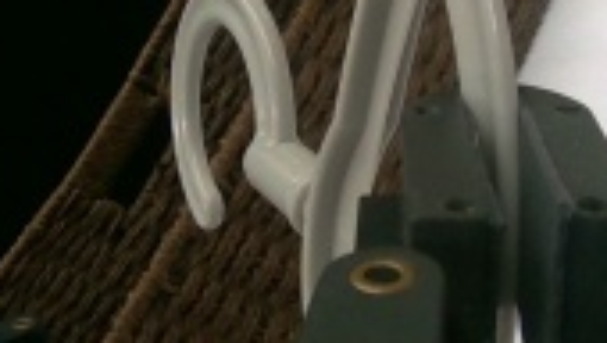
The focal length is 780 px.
[request] How far does the surface at [8, 219] lie from the point of view of this shot, in centimetres? Digits only.
[reply] 109.4
[request] Checking: how far is the basket seen at [251, 230] from my camera right now, in centimetres? Digits only.
[reply] 34.2
[request] Measure the basket seen at [251, 230] to the surface at [326, 69], straight line. Report lengths in centimetres. Digits only.
[reply] 7.9
[request] Depth of the surface at [76, 194] from the viewer, in centimetres? Digits only.
[reply] 56.3
[request] Tell me the distance from the camera to the surface at [216, 312]. Report lengths in centimetres. Digits only.
[reply] 33.8
